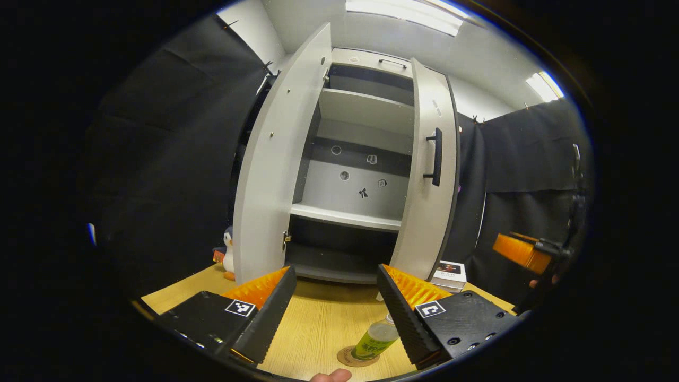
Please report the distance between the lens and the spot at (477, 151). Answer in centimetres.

89.4 centimeters.

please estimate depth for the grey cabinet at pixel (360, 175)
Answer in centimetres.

70.5 centimeters or so.

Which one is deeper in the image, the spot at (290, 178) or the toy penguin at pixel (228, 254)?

Looks like the toy penguin at pixel (228, 254).

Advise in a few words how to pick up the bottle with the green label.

Grip its sides gently, keep upright.

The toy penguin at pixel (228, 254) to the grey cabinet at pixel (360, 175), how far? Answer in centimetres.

They're about 63.2 centimeters apart.

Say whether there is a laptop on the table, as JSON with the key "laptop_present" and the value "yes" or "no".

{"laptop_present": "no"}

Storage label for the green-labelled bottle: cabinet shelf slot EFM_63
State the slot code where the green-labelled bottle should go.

The green-labelled bottle should go in slot EFM_63.

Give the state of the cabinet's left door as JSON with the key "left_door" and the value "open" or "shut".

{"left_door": "open"}

